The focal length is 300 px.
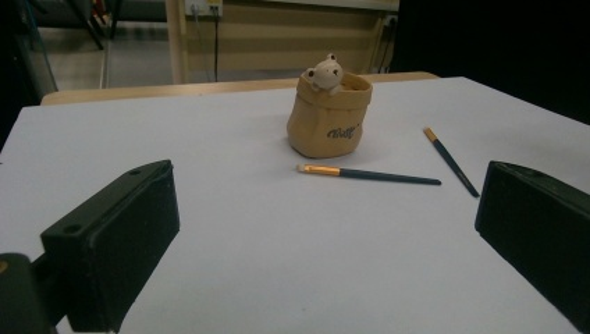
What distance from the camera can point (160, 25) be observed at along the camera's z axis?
3.790 metres

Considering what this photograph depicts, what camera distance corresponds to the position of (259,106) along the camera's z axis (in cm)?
42.8

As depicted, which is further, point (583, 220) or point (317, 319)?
point (317, 319)

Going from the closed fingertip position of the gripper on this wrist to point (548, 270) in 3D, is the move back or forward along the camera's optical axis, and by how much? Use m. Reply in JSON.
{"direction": "back", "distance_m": 0.042}

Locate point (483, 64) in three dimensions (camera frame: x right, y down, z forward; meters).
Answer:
(0.757, -0.411, 1.202)

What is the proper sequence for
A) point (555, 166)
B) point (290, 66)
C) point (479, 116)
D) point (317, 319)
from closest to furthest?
point (317, 319)
point (555, 166)
point (479, 116)
point (290, 66)

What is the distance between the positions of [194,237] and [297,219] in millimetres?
81

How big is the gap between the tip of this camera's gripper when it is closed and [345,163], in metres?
0.223

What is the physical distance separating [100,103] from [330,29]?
162.6cm

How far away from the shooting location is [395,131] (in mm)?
412

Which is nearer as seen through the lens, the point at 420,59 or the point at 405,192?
the point at 405,192

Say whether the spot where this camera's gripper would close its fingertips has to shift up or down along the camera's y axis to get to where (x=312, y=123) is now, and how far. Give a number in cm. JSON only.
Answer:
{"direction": "up", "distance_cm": 4.6}

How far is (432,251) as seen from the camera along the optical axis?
23.7 cm

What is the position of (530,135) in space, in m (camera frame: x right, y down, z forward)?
(0.358, -0.048, 0.454)

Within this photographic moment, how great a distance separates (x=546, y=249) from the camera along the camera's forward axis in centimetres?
6.9

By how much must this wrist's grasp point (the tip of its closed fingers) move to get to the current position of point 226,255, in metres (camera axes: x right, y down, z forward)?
(-0.058, 0.060, 0.099)

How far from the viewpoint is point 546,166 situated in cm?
37.9

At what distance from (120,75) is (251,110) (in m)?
2.396

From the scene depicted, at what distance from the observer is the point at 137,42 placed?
123.69 inches

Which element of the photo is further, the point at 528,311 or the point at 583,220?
the point at 528,311

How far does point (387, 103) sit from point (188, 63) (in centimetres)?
133.3

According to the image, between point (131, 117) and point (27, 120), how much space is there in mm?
103

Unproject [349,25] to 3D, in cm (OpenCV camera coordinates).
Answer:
(32.9, -84.7, 180.1)

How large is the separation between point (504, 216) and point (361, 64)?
6.780ft

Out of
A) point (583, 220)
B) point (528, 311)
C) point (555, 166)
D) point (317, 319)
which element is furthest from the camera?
point (555, 166)

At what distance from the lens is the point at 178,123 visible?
0.361m

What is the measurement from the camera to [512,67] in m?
1.105
